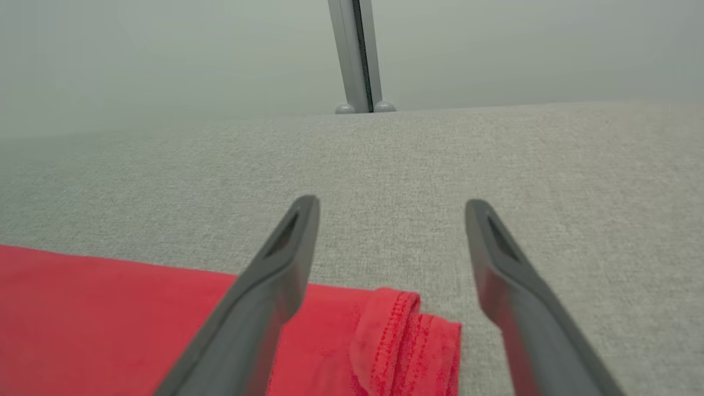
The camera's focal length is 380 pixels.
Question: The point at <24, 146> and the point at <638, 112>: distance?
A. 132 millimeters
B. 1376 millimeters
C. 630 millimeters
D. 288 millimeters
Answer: C

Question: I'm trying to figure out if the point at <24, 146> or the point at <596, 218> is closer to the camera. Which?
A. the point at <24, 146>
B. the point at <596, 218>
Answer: B

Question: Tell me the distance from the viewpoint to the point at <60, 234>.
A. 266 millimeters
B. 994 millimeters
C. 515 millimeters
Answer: A

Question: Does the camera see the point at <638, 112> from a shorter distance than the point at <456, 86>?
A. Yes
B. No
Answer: A

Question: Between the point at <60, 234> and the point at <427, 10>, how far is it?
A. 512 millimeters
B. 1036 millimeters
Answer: A

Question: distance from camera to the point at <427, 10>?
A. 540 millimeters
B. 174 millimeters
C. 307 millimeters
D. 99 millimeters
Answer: A

